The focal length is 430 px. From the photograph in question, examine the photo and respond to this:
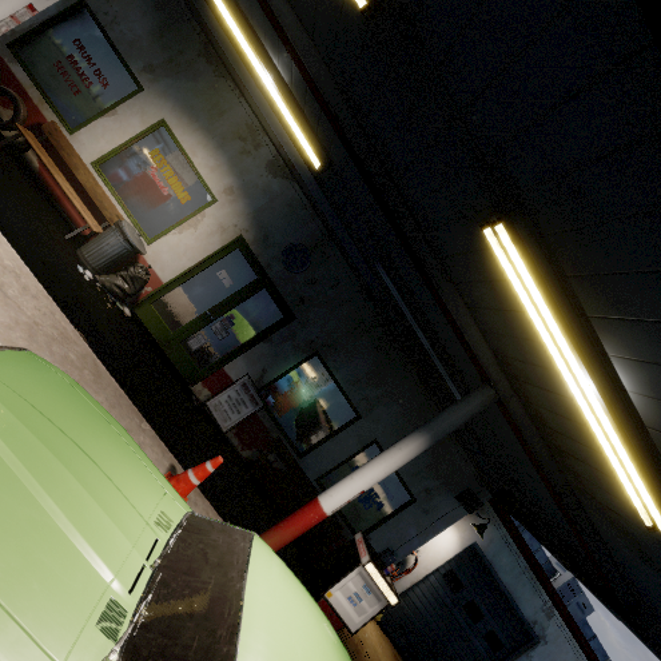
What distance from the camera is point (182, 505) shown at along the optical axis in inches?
134

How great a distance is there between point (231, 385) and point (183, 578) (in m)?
6.20

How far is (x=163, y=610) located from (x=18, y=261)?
15.2 feet

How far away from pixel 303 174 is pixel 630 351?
22.2 feet

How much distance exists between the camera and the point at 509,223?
299 cm

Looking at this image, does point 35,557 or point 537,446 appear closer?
point 35,557

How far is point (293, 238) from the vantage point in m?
8.55

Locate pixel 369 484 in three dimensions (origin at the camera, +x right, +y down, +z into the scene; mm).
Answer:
(473, 1853, 5062)

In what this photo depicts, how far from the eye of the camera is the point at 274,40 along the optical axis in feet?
18.6

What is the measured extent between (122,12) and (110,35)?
451 mm

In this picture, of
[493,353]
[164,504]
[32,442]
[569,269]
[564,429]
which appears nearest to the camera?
[32,442]

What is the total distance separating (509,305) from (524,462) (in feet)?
12.6

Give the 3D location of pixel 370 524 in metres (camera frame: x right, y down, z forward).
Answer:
(0.90, 4.29, 9.28)

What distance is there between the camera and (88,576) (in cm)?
215

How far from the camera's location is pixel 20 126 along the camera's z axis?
740 cm

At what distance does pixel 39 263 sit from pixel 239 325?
138 inches

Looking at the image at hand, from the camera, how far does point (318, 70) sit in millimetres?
4597

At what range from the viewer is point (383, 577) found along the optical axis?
16.3 ft

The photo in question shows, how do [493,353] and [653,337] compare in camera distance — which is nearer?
[653,337]

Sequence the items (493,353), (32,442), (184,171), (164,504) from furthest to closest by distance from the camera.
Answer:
(184,171) → (493,353) → (164,504) → (32,442)

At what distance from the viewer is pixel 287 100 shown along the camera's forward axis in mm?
6361

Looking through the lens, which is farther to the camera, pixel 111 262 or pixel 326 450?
pixel 326 450

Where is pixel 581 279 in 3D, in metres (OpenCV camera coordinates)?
(1.68, -0.33, 2.82)
